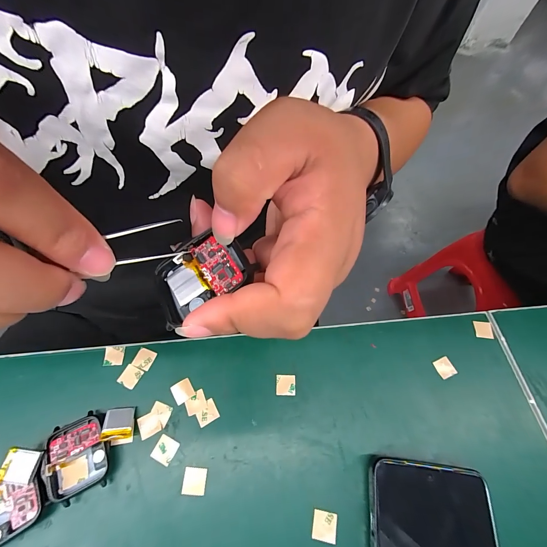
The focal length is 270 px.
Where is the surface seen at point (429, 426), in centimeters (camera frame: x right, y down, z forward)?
(12.1, 11.9, 21.3)

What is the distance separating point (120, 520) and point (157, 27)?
0.934 feet

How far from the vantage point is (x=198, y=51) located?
0.138 meters

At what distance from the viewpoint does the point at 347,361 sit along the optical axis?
0.234m

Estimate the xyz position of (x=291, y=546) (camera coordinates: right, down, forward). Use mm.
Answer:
(12, 176, 177)

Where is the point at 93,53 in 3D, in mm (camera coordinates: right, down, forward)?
(-87, -105, 132)

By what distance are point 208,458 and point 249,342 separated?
0.088m

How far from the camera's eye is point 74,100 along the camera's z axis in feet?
0.481

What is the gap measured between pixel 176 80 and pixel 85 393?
22.7 centimetres

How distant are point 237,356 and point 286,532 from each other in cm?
11.8

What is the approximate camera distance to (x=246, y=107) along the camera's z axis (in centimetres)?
16.1

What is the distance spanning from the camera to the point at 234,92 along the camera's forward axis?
15.4 cm

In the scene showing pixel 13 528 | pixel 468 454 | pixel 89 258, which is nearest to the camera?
pixel 89 258

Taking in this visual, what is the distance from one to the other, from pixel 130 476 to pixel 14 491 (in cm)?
6.9

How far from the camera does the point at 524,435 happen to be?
21.2 cm

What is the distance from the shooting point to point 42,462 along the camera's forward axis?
0.181 meters

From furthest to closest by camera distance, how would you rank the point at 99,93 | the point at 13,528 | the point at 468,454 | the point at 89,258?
the point at 468,454 > the point at 13,528 > the point at 99,93 > the point at 89,258

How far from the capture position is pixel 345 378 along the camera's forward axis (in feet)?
0.748

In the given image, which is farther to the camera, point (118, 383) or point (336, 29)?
point (118, 383)

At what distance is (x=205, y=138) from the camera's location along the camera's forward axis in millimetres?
171

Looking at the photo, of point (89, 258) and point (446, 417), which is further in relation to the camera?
point (446, 417)

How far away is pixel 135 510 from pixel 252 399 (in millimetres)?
101

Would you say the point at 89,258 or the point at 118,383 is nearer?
the point at 89,258
